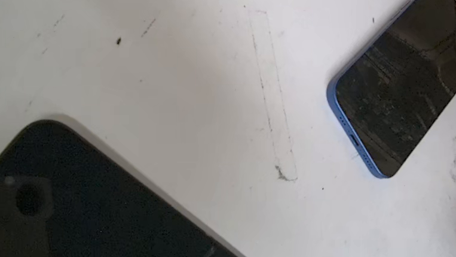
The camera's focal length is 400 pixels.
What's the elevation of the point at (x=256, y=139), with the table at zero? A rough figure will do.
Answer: 0 centimeters
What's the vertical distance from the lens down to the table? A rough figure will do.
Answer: 19 centimeters
